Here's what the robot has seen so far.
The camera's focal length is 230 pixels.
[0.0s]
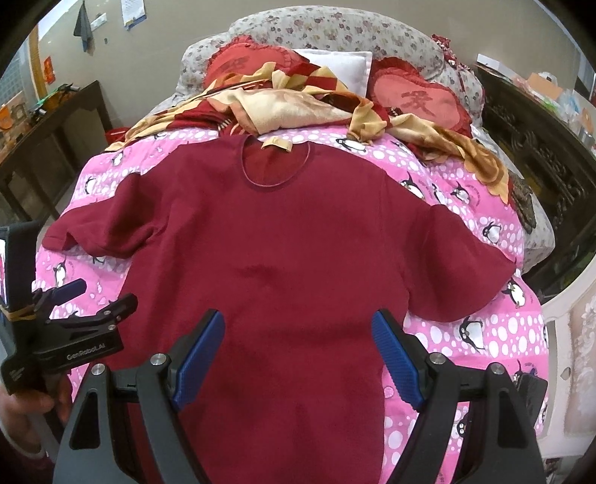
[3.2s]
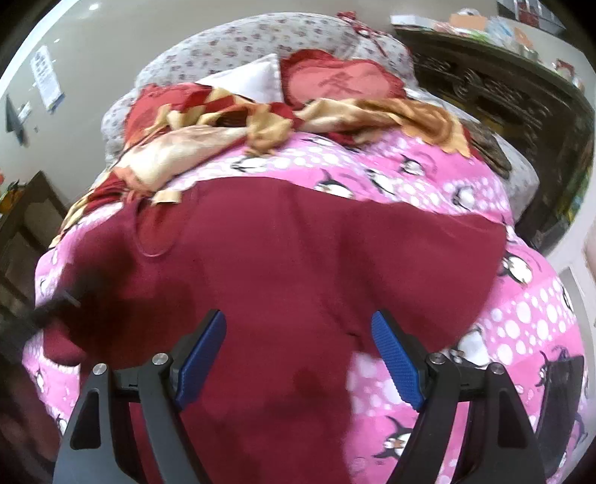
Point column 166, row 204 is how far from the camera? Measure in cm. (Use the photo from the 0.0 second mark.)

30.2 centimetres

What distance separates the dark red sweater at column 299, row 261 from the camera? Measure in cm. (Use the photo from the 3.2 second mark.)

19.7 centimetres

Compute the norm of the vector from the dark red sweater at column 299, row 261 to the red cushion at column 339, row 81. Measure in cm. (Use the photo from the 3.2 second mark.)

67.6 centimetres

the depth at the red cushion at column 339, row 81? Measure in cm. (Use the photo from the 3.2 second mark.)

59.8 centimetres

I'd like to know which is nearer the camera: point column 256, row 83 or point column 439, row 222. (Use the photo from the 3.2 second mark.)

point column 439, row 222

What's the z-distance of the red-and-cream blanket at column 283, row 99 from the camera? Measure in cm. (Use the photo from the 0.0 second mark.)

35.2 centimetres

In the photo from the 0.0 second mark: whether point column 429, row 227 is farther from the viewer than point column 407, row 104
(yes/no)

no

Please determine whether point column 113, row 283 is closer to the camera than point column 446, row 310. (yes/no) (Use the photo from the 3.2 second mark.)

no

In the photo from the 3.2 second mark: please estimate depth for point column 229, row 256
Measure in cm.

20.3 centimetres

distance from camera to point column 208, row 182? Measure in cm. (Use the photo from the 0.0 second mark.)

29.6 centimetres

